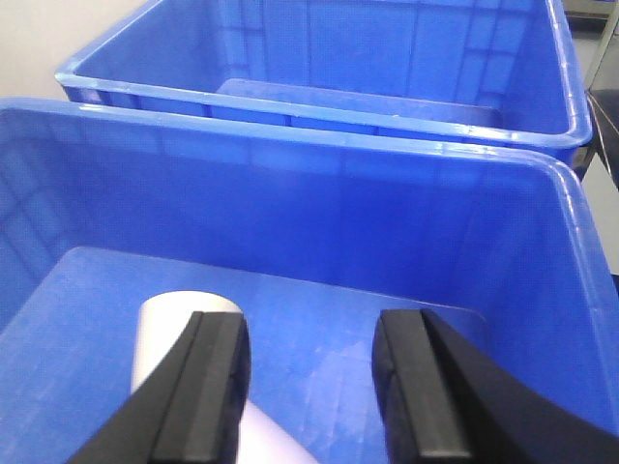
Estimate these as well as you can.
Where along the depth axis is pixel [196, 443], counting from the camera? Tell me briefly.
0.073 metres from the camera.
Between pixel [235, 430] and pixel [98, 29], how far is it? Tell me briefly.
Roughly 0.524 metres in a straight line.
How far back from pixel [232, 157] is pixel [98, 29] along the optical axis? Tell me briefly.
Roughly 0.155 metres farther from the camera.
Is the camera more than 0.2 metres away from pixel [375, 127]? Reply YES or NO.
YES
